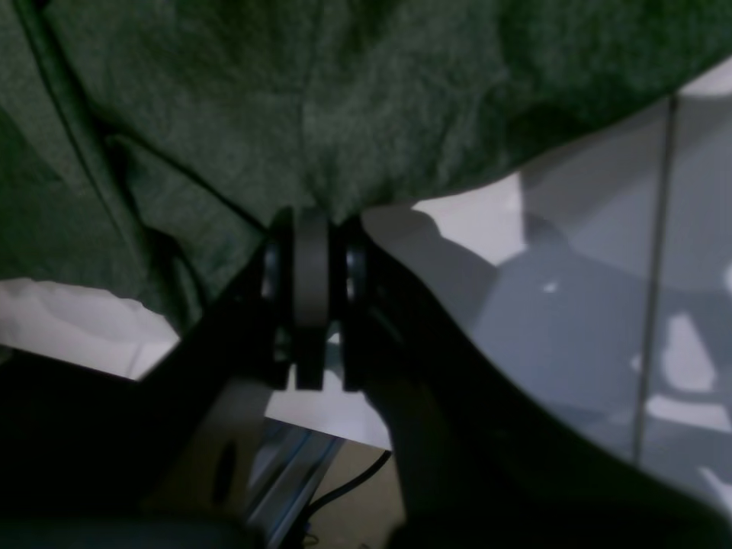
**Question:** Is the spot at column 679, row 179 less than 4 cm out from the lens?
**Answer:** No.

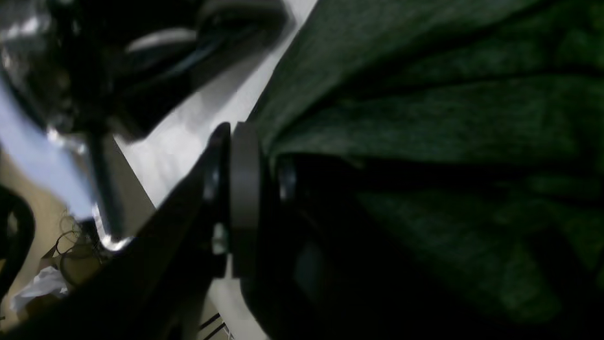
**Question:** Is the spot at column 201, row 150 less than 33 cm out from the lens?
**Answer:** Yes.

